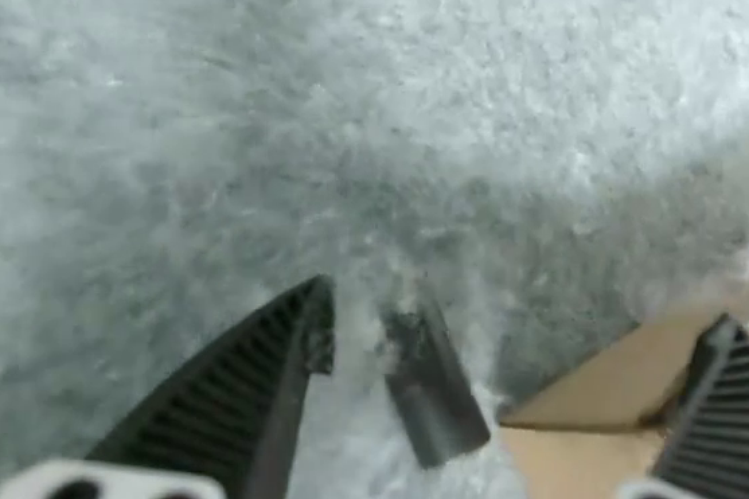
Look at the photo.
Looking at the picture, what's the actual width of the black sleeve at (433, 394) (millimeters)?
That'd be about 18 millimeters.
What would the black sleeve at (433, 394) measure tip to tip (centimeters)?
3.5 centimeters or so.
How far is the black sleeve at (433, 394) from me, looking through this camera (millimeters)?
The depth is 135 millimeters.
